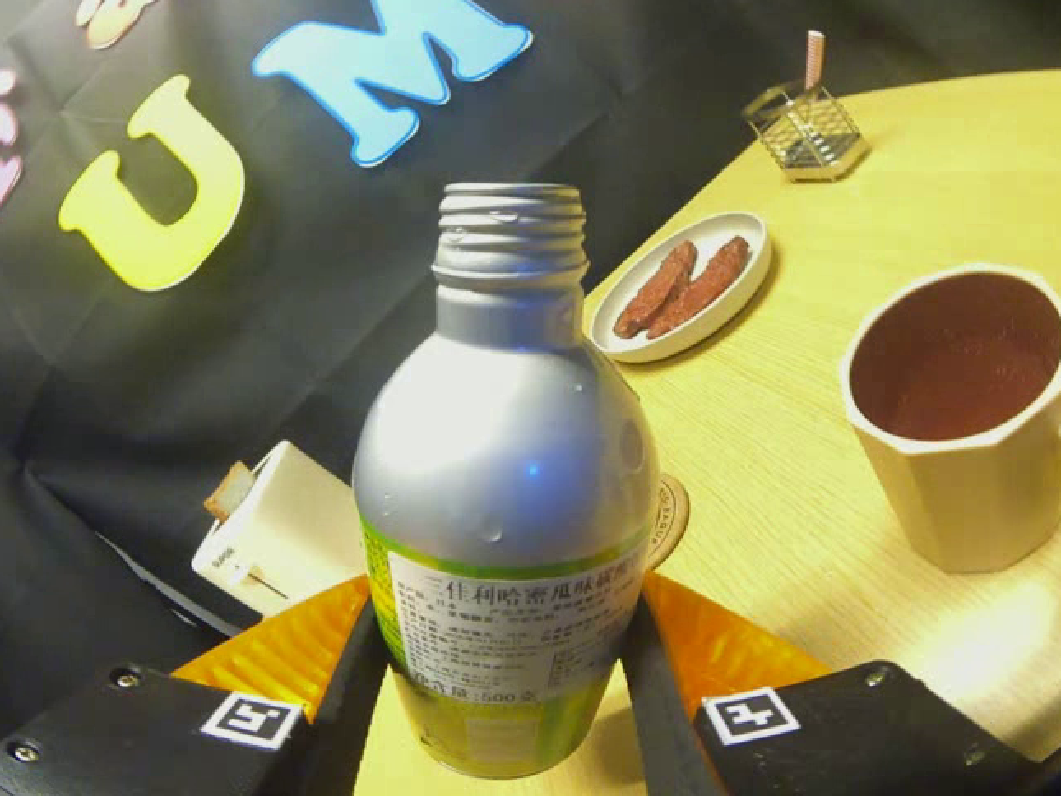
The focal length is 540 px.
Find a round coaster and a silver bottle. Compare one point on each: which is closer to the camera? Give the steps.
Round coaster: at (671, 522), depth: about 30.7 cm
Silver bottle: at (509, 472), depth: about 8.5 cm
Depths: 8.5 < 30.7
Closer: silver bottle
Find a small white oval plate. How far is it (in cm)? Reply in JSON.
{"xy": [625, 290], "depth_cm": 57.2}
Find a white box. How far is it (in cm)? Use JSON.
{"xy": [275, 525], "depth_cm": 40.7}
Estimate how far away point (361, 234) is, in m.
0.681
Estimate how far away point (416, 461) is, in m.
0.089
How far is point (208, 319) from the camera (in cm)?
66.9
